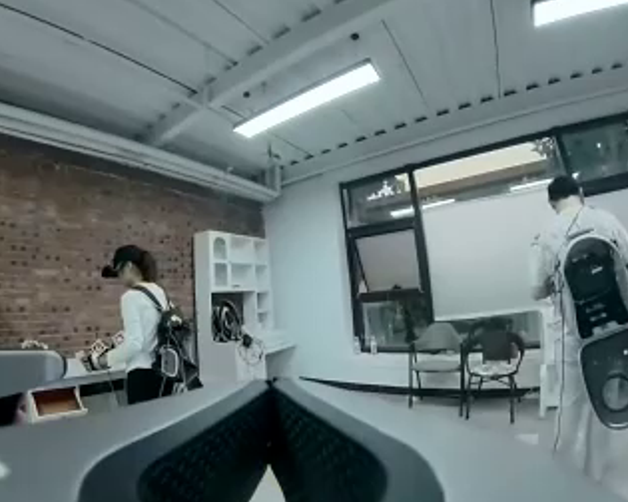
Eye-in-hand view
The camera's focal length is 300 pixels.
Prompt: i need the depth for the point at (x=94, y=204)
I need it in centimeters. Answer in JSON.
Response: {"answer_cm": 223.4}

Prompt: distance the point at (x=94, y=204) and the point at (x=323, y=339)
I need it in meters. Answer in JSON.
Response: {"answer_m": 2.958}

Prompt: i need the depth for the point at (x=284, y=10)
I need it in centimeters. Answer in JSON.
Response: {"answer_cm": 153.7}

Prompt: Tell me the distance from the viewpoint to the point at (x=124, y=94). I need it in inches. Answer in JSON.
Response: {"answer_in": 79.3}

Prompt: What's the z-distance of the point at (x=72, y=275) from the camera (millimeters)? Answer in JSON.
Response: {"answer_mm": 2014}

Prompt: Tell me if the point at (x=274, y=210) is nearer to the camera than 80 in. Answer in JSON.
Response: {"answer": false}

